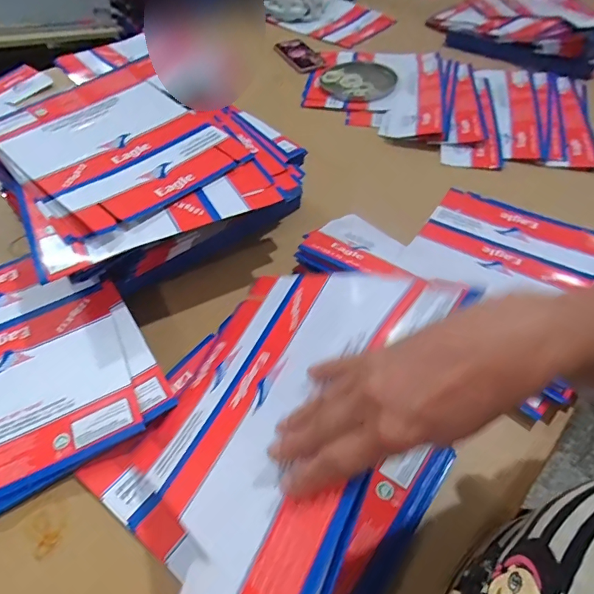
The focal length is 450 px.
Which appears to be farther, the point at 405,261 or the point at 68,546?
the point at 405,261

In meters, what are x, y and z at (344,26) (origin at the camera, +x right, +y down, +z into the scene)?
(0.132, -0.748, 1.242)

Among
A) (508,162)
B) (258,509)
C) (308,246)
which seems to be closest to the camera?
(258,509)

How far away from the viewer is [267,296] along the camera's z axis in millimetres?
481

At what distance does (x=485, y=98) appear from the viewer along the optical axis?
0.905 metres

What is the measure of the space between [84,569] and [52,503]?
0.227 feet

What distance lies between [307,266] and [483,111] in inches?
21.62

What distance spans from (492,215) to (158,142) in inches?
19.77

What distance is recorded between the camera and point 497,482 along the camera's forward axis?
429mm

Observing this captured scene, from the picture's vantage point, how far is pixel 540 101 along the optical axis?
903mm

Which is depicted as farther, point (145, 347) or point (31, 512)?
point (145, 347)

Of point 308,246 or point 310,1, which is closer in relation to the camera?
point 308,246

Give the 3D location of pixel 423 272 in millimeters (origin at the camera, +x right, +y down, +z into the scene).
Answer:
(176, -34, 627)

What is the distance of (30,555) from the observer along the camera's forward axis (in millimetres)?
396

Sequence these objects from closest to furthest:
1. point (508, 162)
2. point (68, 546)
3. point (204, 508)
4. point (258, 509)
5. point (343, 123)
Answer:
point (258, 509) < point (204, 508) < point (68, 546) < point (508, 162) < point (343, 123)

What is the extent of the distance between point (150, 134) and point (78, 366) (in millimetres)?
323

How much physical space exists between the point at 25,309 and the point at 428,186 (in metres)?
0.723

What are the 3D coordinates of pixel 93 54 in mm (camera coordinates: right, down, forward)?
(-474, -564, 1044)

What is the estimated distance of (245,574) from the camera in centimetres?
26.5

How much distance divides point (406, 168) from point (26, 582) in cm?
83.6

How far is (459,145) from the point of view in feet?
2.678

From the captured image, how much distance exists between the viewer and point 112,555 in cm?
40.0

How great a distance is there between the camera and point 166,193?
545 mm
